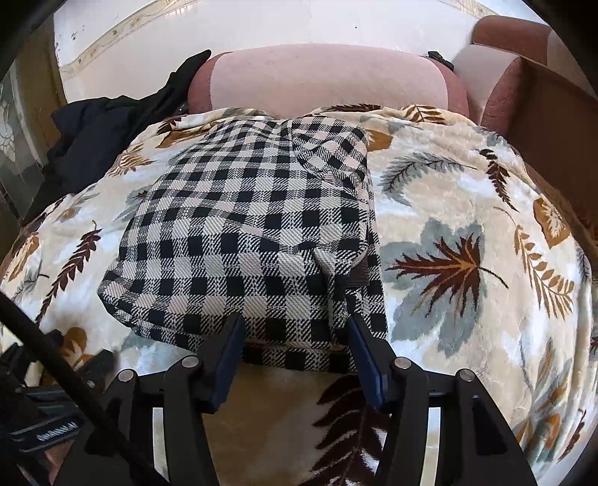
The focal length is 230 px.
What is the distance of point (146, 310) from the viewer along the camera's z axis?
0.418ft

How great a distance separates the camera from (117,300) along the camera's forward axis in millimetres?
123

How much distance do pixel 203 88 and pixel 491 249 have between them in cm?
70.3

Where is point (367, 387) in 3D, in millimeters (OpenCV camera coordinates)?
(28, 51, 76)

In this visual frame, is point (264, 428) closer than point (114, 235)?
Yes

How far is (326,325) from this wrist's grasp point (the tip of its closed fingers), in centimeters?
1.8

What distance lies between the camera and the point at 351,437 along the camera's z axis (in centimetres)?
10.5

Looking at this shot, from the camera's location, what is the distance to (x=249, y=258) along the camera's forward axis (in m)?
0.139

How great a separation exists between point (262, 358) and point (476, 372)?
0.158 metres

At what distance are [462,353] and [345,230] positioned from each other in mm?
132

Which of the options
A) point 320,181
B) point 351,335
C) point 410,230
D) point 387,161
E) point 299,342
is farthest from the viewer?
point 387,161

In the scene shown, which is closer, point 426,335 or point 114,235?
point 426,335

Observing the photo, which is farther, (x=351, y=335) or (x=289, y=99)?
(x=289, y=99)

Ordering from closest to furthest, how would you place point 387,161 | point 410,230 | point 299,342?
point 299,342 → point 410,230 → point 387,161

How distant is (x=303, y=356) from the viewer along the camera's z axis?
0.427 ft

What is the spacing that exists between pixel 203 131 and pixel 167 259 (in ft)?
1.486

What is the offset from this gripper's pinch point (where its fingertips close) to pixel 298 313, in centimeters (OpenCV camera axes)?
(0.0, -0.3, 0.6)

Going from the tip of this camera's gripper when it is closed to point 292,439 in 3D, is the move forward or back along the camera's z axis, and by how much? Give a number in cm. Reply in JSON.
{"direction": "back", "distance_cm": 2.3}

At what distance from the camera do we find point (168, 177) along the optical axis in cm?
19.3

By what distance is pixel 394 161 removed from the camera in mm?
306

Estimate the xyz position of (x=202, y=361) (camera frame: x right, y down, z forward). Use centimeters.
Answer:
(-3.5, 3.9, 7.5)

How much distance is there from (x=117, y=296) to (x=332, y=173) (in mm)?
198

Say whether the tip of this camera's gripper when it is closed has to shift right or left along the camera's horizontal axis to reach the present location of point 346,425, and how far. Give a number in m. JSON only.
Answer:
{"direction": "right", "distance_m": 0.030}

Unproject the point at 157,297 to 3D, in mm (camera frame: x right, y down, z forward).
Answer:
(-99, 29, 141)

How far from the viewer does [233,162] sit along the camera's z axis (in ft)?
0.666

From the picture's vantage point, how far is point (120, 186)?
0.326 metres

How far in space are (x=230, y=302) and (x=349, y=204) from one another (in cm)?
10.4
